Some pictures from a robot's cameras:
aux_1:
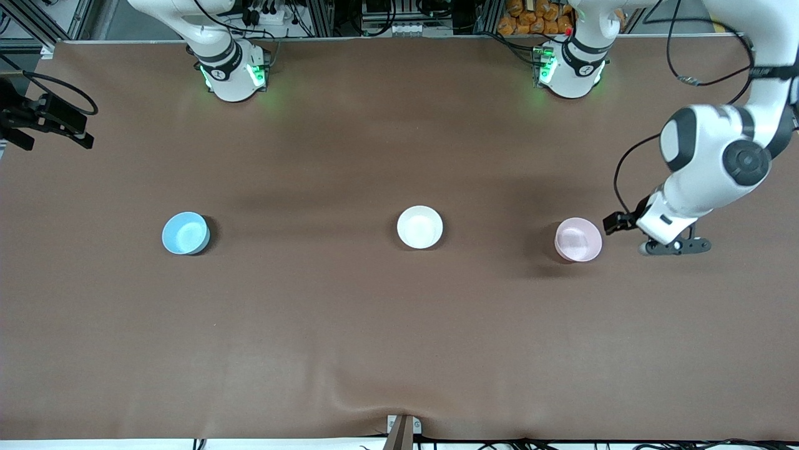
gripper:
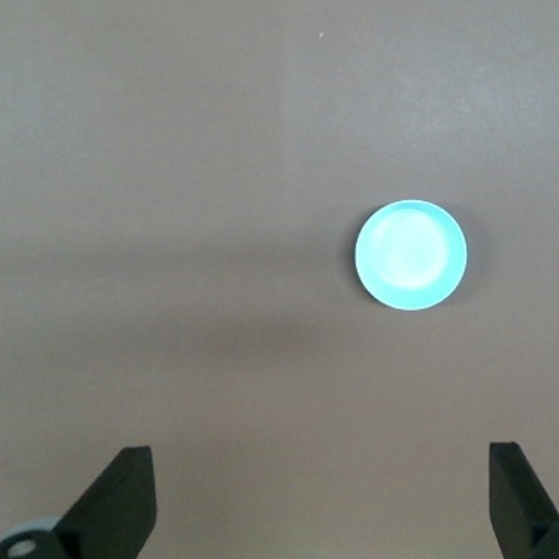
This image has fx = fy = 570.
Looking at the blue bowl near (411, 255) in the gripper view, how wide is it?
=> The real-world width of the blue bowl near (411, 255) in the gripper view is close to 12.1 cm.
